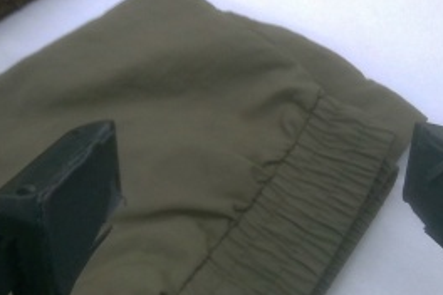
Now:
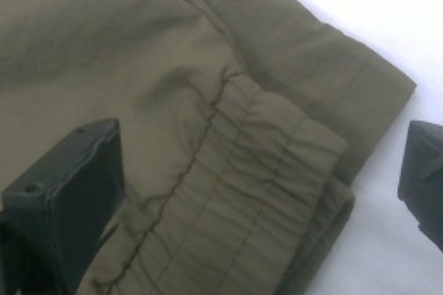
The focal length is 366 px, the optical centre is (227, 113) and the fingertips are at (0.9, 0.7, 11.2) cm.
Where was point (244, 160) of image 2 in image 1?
[332, 141]
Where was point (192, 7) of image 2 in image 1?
[290, 58]
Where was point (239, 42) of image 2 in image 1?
[320, 81]
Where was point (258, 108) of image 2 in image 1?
[343, 111]
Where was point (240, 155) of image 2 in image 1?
[330, 138]
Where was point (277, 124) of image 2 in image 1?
[356, 119]
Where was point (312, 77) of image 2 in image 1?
[367, 106]
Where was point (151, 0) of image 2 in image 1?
[265, 51]
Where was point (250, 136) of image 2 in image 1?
[338, 127]
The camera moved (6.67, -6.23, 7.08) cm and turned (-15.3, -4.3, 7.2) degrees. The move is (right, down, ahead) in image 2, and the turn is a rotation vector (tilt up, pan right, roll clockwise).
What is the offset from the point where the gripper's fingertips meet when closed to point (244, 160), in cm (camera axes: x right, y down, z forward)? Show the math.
Match in image 1: (332, 141)
Lens distortion: small
Corrected for the turn = (332, 141) rotated by (15.3, 4.3, -7.2) degrees = (362, 26)
Shift in y = 26 − 160 = -134 px
Pixels from centre = 26 − 113 = -87 px
Depth = (focal length × move down − pixels from centre × move ahead) ÷ shift = (366 × (-6.23) − (-87) × 7.08) ÷ (-134) = (-2280.18 − (-615.96)) ÷ (-134) = -1664.22 ÷ (-134) = 12.4 cm
Right of the camera = (x − centre x) × depth ÷ focal length = (244 − 227) × 12.4 ÷ 366 = 0.6 cm
Down from the camera = (y − centre y) × depth ÷ focal length = (160 − 113) × 12.4 ÷ 366 = 1.6 cm
Offset = (right, down, depth) − fingertips = (0.6, 1.6, 12.4) − (0.9, 0.7, 11.2) = (-0.3, 0.9, 1.2) cm
Would closing now pinch that exact spot? maybe
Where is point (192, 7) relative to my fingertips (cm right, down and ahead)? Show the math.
Match in image 1: (290, 58)
Lens distortion: small
Corrected for the turn = (290, 58) rotated by (15.3, 4.3, -7.2) degrees = (311, -61)
Shift in x = 311 − 192 = 119 px
Pixels from centre = 311 − 227 = 84 px
Depth = (focal length × move right − pixels from centre × move ahead) ÷ shift = (366 × 6.67 − 84 × 7.08) ÷ 119 = (2441.22 − 594.72) ÷ 119 = 1846.5 ÷ 119 = 15.5 cm
Right of the camera = (x − centre x) × depth ÷ focal length = (192 − 227) × 15.5 ÷ 366 = -1.5 cm
Down from the camera = (y − centre y) × depth ÷ focal length = (7 − 113) × 15.5 ÷ 366 = -4.5 cm
Offset = (right, down, depth) − fingertips = (-1.5, -4.5, 15.5) − (0.9, 0.7, 11.2) = (-2.4, -5.2, 4.3) cm
Would closing now pinch that exact spot? no
